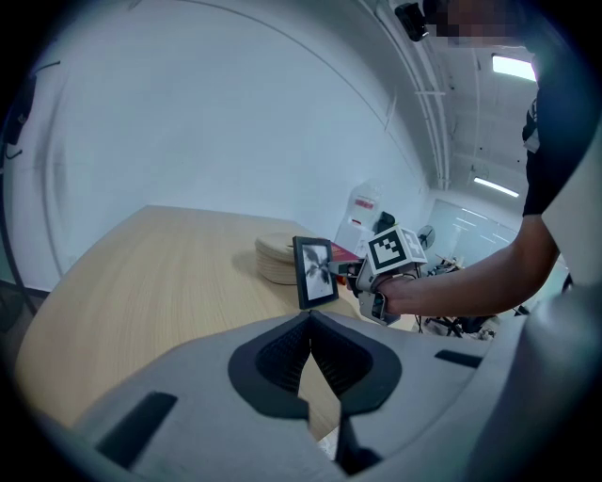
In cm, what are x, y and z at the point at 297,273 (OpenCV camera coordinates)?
(-1.3, 6.7, 29.3)

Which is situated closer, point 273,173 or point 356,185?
point 273,173

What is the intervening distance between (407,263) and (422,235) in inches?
183.42

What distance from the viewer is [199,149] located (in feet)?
1.948

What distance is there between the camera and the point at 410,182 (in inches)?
86.24

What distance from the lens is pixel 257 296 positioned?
0.913 feet

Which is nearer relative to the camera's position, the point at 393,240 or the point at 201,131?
the point at 393,240

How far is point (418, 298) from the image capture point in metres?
0.184

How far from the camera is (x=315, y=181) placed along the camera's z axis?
1.118m

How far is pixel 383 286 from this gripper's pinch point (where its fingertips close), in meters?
0.171

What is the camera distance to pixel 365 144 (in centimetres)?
124.6

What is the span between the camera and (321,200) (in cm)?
123.2

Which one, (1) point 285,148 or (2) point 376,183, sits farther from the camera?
(2) point 376,183

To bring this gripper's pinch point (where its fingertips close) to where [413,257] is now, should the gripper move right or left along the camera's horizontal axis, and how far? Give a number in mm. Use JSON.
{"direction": "right", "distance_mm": 154}

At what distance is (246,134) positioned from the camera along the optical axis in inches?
27.48

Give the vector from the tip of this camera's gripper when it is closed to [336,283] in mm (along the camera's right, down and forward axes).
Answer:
(73, 53, 233)

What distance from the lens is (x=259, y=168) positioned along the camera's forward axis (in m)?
0.835

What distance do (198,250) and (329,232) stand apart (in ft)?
4.131

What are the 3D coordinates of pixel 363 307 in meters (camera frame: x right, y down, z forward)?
(0.110, 0.123, 0.239)

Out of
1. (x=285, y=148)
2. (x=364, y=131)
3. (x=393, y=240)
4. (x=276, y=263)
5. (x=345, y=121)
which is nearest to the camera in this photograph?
(x=393, y=240)

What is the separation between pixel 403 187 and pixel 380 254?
8.601ft

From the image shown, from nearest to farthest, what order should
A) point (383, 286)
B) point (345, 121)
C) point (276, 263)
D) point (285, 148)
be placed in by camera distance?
point (383, 286) → point (276, 263) → point (285, 148) → point (345, 121)

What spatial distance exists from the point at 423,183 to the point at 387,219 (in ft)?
6.705

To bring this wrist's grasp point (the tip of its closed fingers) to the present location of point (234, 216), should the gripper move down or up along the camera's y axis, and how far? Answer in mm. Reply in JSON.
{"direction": "up", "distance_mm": 197}

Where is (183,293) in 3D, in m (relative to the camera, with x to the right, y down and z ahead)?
(-0.224, 0.097, 0.211)

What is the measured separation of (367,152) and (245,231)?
1.478m

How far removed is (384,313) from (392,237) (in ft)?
0.441
